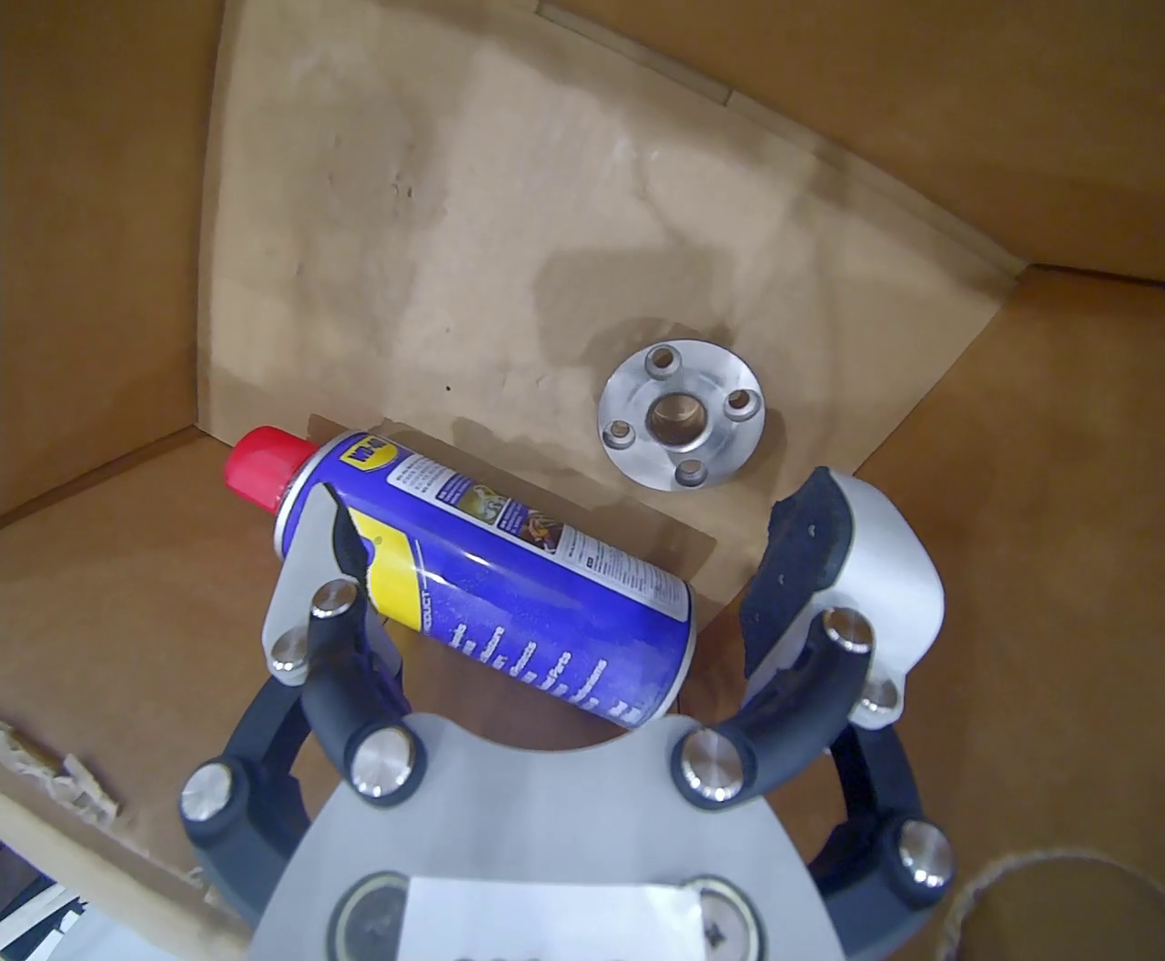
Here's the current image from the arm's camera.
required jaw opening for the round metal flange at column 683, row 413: 0.056 m.
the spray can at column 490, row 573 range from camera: 0.153 m.
